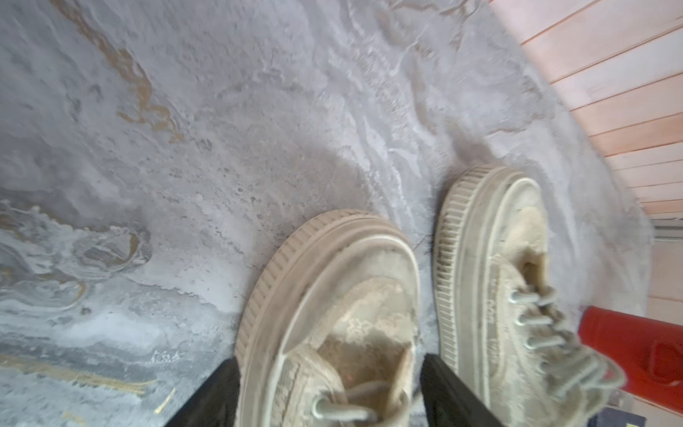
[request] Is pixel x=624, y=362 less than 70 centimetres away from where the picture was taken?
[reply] yes
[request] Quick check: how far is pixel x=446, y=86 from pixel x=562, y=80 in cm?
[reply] 23.4
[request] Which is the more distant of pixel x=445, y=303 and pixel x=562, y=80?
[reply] pixel x=562, y=80
